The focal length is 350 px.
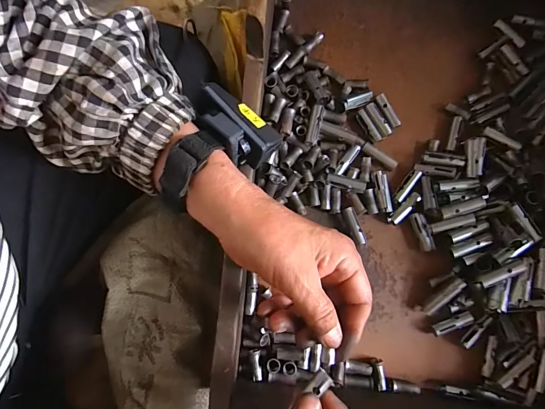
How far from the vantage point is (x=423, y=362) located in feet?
1.045

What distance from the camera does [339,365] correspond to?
12.06 inches

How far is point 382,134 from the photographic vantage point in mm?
342

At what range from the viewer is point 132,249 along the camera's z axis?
0.332m

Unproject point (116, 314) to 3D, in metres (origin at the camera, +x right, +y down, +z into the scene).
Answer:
(-0.153, 0.107, 0.339)

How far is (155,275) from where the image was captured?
329 mm

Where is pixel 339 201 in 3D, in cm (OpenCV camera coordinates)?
(6.5, -0.3, 33.2)

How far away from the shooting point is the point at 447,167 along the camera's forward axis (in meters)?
0.326

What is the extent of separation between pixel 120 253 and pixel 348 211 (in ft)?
0.737

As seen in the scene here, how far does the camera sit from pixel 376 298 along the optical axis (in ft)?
1.079

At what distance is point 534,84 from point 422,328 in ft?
0.866

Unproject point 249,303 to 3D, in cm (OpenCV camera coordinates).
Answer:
(-2.1, 9.2, 32.2)

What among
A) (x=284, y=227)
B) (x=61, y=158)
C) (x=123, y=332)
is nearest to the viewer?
(x=284, y=227)

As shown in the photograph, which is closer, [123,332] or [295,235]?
[295,235]

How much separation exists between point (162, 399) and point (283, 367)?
0.113m

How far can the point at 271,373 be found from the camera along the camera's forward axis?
0.300 m

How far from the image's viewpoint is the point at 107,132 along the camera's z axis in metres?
0.241

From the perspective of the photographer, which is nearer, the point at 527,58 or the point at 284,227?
the point at 284,227

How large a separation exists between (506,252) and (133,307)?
345 mm

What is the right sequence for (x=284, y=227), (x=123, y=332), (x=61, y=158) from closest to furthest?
(x=284, y=227) → (x=61, y=158) → (x=123, y=332)

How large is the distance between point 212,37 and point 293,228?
0.303 m

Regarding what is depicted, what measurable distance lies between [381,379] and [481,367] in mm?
90
